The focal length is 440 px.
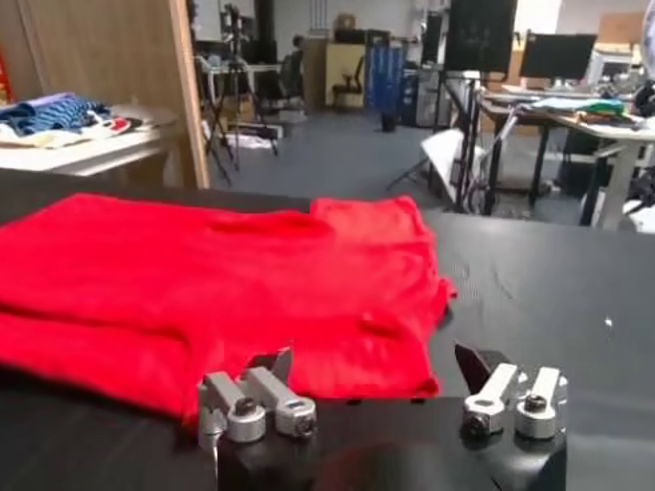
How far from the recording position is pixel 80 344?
0.323 m

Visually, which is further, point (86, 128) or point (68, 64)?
point (68, 64)

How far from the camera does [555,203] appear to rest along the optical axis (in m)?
3.093

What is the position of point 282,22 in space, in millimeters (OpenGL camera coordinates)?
(-689, 3456, -6917)

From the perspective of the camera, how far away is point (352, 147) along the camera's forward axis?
4698 mm

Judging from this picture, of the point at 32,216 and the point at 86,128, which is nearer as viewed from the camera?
the point at 32,216

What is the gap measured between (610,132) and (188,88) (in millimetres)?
1188

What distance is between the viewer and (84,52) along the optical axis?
1470 millimetres

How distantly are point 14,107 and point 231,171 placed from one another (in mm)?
2794

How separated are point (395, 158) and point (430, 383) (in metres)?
4.151

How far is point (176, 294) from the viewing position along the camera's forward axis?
38.5 cm

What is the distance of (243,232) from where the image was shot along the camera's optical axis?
20.36 inches

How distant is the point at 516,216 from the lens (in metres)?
2.674

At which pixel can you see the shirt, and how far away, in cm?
(166, 288), 39.5 cm

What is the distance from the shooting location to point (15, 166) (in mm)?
864

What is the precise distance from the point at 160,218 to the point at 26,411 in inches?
12.05

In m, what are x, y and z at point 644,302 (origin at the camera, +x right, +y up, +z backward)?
(0.302, -0.054, -0.397)
